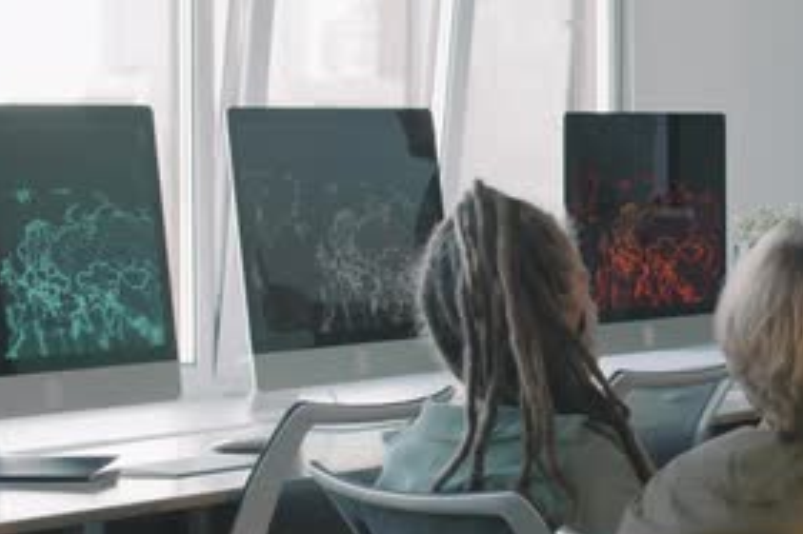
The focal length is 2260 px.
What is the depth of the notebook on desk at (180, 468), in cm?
382.0
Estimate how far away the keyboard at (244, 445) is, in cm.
402.3
